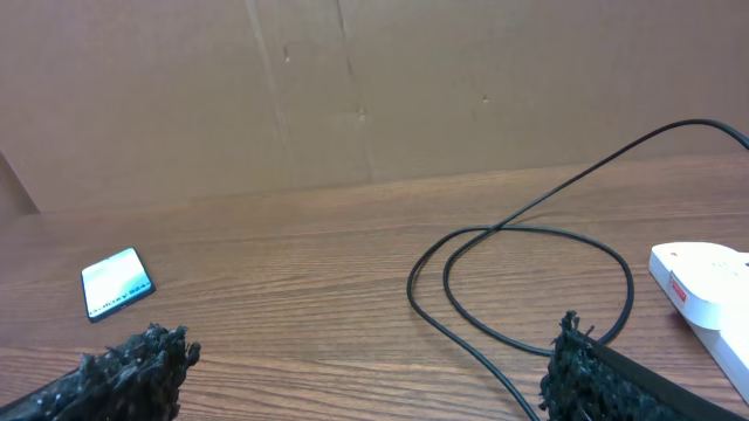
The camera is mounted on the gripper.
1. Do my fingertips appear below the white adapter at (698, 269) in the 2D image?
Yes.
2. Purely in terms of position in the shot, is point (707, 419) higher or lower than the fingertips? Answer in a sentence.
Point (707, 419) is lower in the shot.
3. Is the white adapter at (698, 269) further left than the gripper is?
no
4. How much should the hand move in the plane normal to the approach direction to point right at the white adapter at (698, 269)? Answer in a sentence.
The sideways and vertical offset from the gripper's axis to the white adapter at (698, 269) is 233 millimetres to the right and 80 millimetres down.
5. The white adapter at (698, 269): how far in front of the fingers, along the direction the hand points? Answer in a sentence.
Along the tool axis, the white adapter at (698, 269) sits beyond the tool tip by 157 millimetres.
